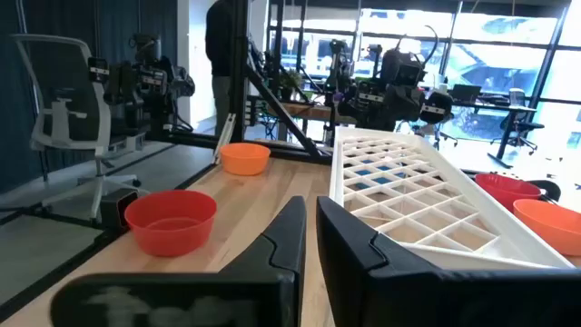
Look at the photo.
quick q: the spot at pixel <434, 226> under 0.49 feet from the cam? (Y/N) N.
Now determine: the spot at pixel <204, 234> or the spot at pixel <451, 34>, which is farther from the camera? Between the spot at pixel <451, 34> and the spot at pixel <204, 234>, the one that lies farther from the camera is the spot at pixel <451, 34>.
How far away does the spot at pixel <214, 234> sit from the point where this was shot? The distance between the lens and the spot at pixel <214, 234> is 1.4 feet.
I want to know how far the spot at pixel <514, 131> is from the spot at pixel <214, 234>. The distance from the spot at pixel <514, 131> to the spot at pixel <214, 234> is 17.7 feet.
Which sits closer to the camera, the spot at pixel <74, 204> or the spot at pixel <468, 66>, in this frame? Between the spot at pixel <74, 204> and the spot at pixel <468, 66>, the lens is nearest to the spot at pixel <74, 204>.
